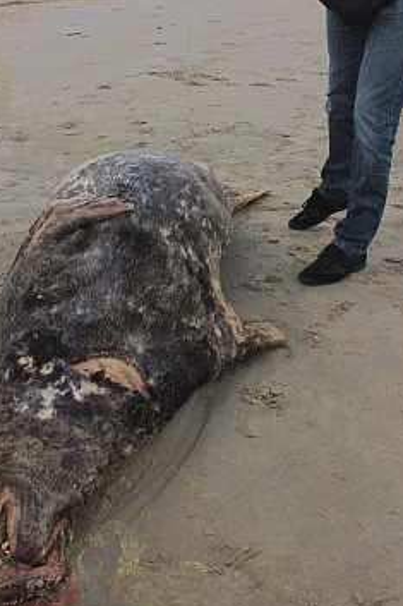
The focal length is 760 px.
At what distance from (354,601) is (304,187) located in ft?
9.45

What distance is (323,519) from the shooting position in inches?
95.0

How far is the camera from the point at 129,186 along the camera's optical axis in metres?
3.04

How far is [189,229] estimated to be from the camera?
10.2 feet

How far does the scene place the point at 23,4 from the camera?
349 inches

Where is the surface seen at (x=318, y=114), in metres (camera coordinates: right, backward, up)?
(0.87, -5.64, 1.41)

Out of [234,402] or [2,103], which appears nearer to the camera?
[234,402]

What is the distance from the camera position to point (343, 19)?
3.29 meters

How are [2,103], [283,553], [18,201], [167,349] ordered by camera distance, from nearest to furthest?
[283,553], [167,349], [18,201], [2,103]

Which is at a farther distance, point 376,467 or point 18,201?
point 18,201

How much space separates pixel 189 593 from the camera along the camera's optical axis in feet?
7.25

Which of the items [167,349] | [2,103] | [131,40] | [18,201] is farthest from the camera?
[131,40]

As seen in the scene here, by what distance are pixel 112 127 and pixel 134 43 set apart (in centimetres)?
224

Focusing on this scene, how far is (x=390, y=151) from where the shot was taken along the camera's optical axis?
346 cm

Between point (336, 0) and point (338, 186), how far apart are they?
105 centimetres

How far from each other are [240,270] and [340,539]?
1.62 m

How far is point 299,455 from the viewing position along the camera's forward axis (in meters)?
2.63

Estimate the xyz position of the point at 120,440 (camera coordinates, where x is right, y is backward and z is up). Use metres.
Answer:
(-0.27, -2.58, -0.46)

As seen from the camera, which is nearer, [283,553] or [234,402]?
[283,553]

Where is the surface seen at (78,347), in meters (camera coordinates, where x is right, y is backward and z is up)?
(-0.42, -2.59, -0.15)

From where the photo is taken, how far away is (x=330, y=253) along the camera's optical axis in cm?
359

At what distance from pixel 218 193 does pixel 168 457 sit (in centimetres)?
151

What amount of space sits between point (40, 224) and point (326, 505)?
152 cm
